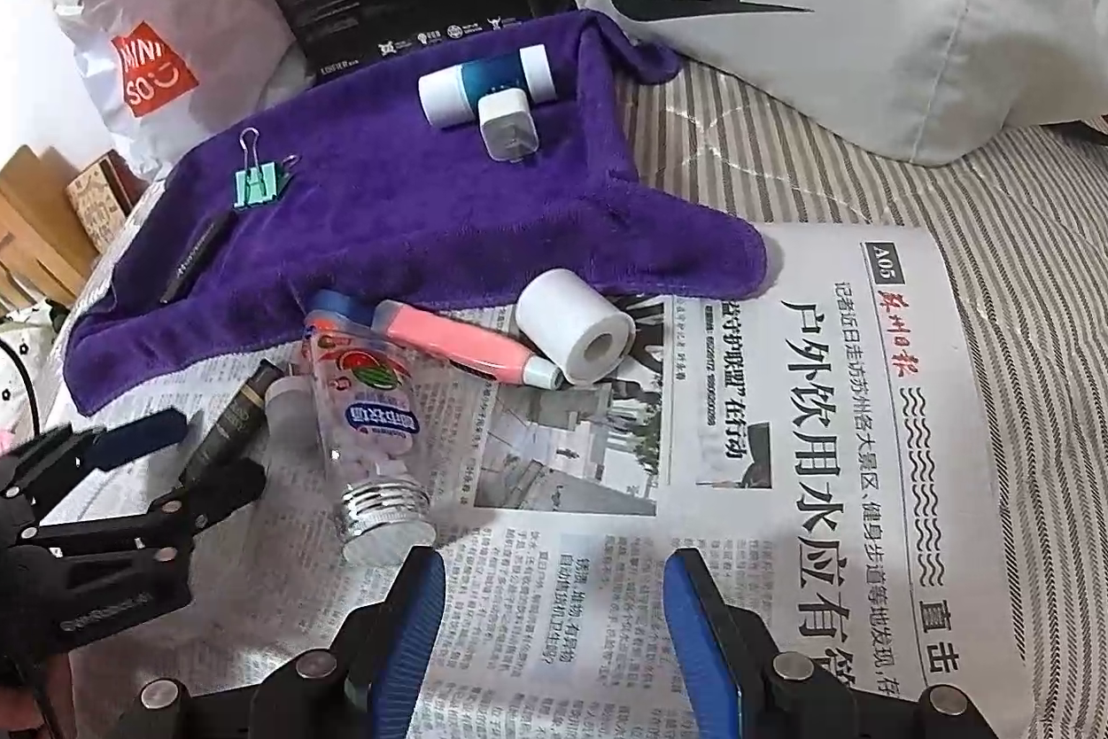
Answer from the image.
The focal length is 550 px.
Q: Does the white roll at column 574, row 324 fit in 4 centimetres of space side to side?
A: Yep.
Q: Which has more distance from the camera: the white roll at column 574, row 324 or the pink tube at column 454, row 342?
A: The pink tube, I'd say.
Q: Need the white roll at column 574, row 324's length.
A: About 4.1 centimetres.
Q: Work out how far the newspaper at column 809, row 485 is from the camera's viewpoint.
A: Roughly 15.5 centimetres.
